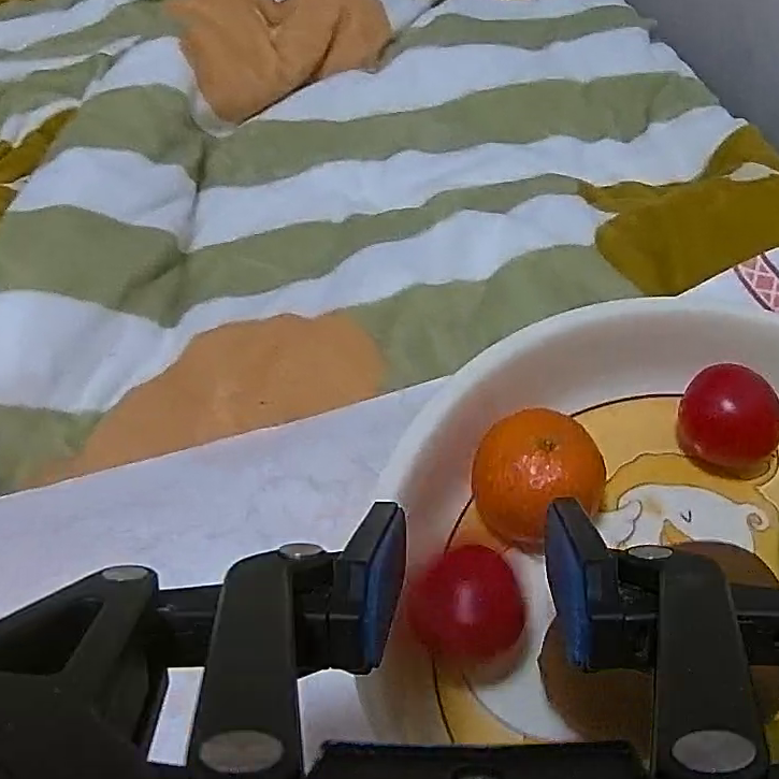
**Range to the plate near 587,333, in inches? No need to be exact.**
9 inches

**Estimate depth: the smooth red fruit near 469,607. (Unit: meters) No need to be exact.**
0.18 meters

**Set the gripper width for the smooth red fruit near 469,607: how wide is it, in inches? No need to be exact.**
1 inch

